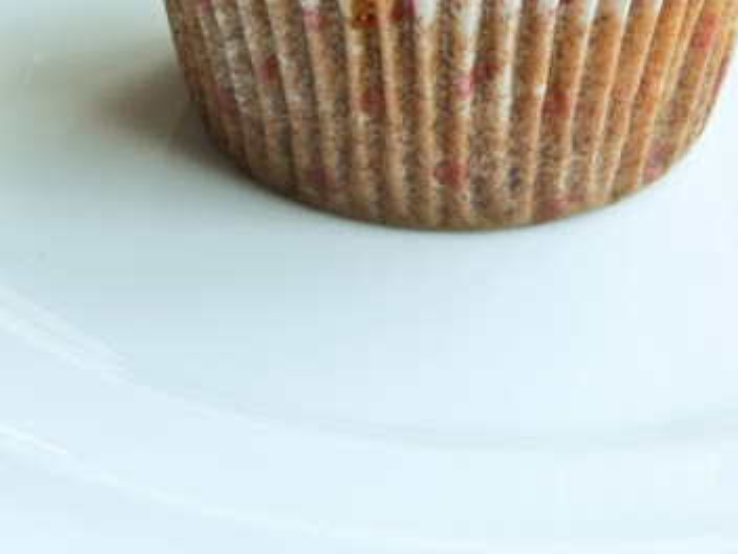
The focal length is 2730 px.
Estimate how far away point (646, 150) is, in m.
0.31
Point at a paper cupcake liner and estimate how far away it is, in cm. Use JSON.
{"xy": [451, 78], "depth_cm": 29.1}
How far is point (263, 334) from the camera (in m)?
0.28
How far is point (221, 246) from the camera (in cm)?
29.6
